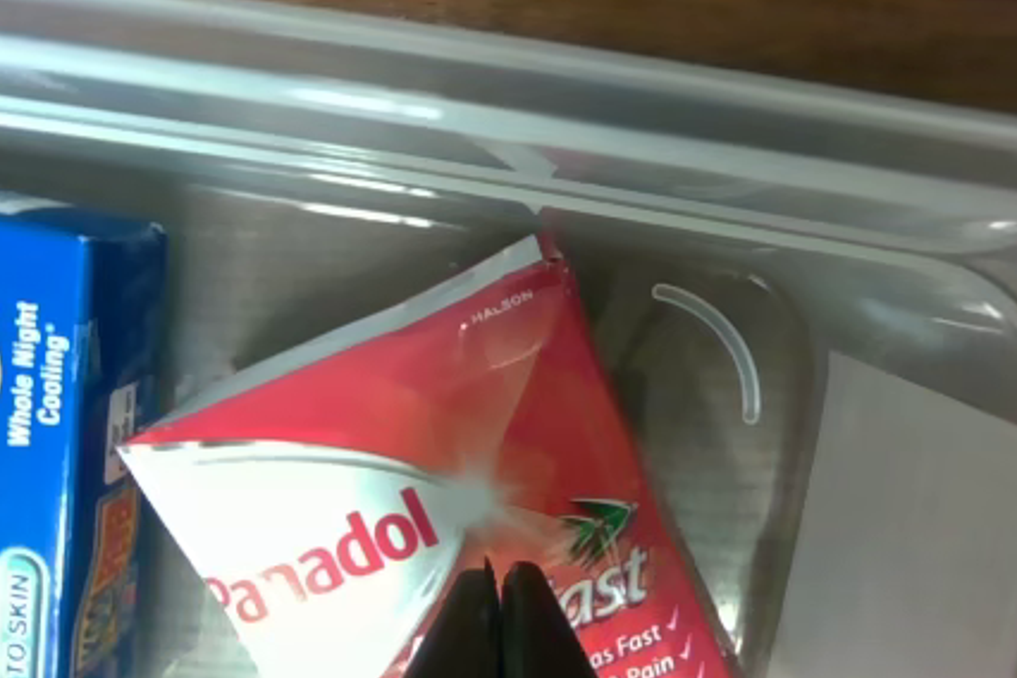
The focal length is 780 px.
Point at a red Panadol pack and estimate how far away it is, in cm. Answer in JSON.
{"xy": [411, 452], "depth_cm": 11.2}
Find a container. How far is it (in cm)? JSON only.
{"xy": [925, 297], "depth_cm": 13.3}
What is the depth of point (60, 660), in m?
0.131
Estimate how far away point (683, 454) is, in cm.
14.3
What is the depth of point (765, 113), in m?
0.131
